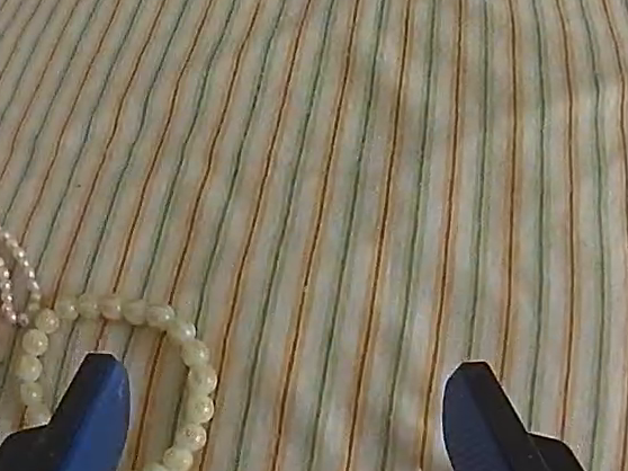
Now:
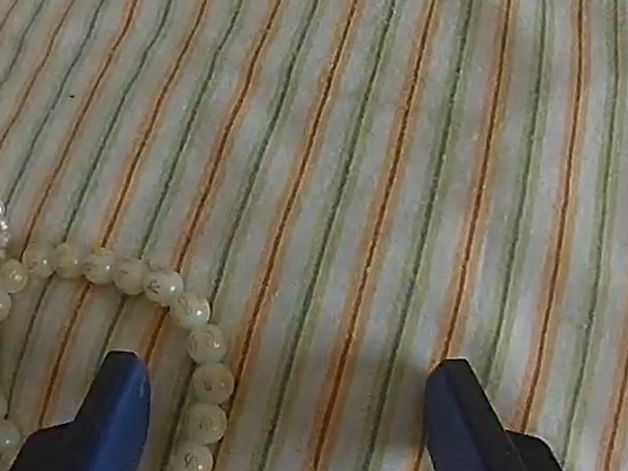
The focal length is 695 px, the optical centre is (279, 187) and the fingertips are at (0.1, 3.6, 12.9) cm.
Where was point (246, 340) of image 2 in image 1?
[223, 348]
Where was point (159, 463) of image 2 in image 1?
[166, 441]
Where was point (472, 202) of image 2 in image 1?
[377, 235]
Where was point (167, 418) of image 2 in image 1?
[170, 409]
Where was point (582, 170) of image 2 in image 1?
[460, 204]
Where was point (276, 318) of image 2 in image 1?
[243, 330]
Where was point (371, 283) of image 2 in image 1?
[308, 299]
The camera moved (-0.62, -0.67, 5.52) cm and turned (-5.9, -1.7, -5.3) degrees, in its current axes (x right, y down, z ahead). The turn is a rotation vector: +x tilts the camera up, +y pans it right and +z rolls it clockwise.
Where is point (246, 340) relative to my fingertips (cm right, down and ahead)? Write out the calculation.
Match in image 1: (223, 348)
Lens distortion: small
With the camera's turn undone = (223, 348) rotated by (5.9, 1.7, 5.3) degrees = (233, 269)
Shift in y = 269 − 340 = -71 px
Pixels from centre = 269 − 187 = 82 px
Depth = (focal length × move down − pixels from centre × move ahead) / shift = (695 × (-0.67) − 82 × 5.52) / (-71) = (-465.65 − 452.64) / (-71) = -918.29 / (-71) = 12.9 cm
Right of the camera = (x − centre x) × depth / focal length = (246 − 279) × 12.9 / 695 = -0.6 cm
Down from the camera = (y − centre y) × depth / focal length = (340 − 187) × 12.9 / 695 = 2.8 cm
Offset = (right, down, depth) − fingertips = (-0.6, 2.8, 12.9) − (0.1, 3.6, 12.9) = (-0.7, -0.8, 0.0) cm
Between the fingers? yes
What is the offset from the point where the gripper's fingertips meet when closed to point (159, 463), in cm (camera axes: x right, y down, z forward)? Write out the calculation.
Match in image 1: (166, 441)
Lens distortion: large, but it has little effect on this depth
With the camera's turn undone = (166, 441) rotated by (5.9, 1.7, 5.3) degrees = (171, 352)
Shift in y = 352 − 463 = -111 px
Pixels from centre = 352 − 187 = 165 px
Depth = (focal length × move down − pixels from centre × move ahead) / shift = (695 × (-0.67) − 165 × 5.52) / (-111) = (-465.65 − 910.8) / (-111) = -1376.45 / (-111) = 12.4 cm
Right of the camera ≈ -2.3 cm
Down from the camera ≈ 5.3 cm
Offset = (right, down, depth) − fingertips = (-2.3, 5.3, 12.4) − (0.1, 3.6, 12.9) = (-2.4, 1.7, -0.5) cm
Between the fingers? maybe
